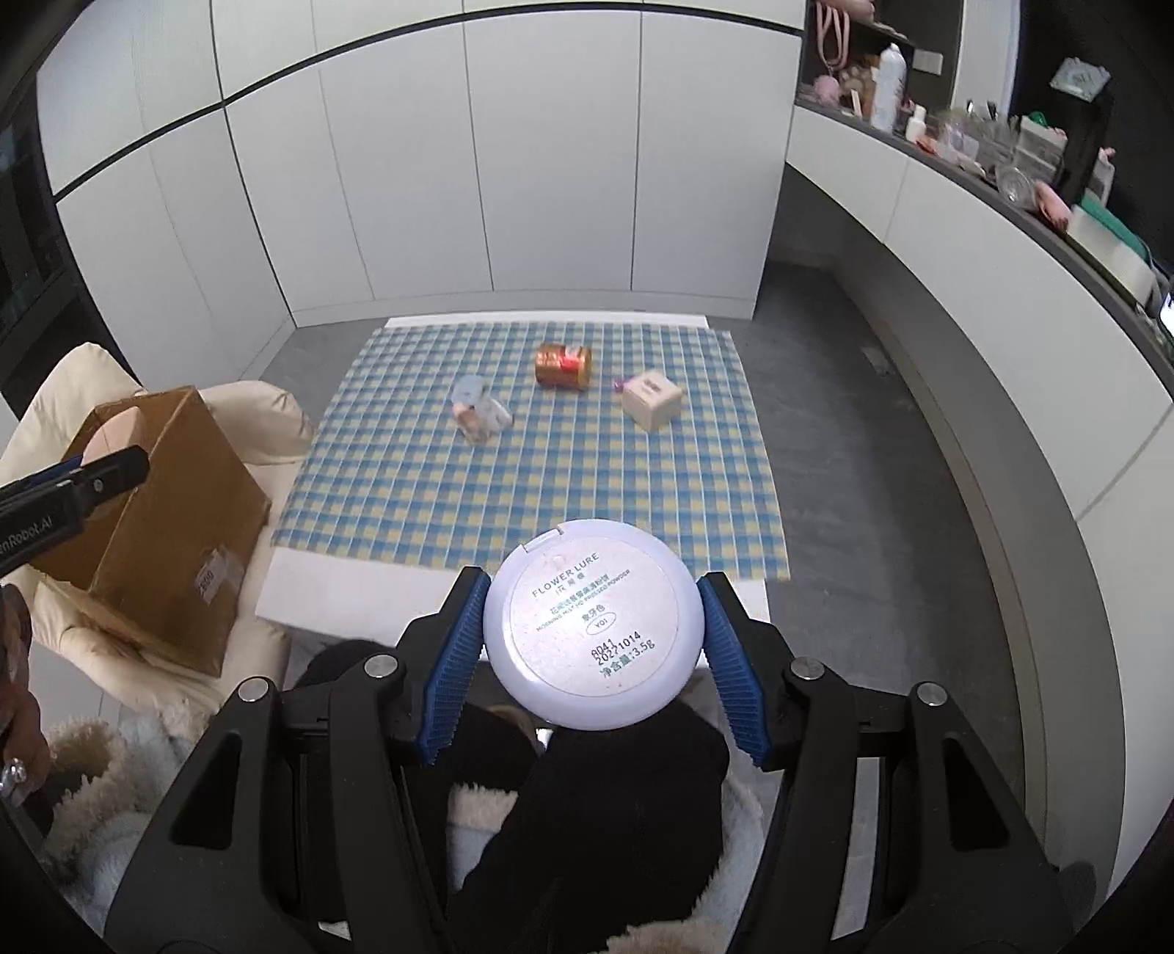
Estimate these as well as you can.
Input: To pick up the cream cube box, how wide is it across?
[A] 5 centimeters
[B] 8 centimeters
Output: B
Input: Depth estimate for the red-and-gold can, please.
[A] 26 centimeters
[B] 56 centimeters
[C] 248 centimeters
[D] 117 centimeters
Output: B
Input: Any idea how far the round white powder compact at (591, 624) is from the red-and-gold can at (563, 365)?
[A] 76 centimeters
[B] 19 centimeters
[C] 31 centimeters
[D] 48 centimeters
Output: D
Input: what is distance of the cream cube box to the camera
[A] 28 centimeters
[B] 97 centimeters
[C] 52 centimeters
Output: C
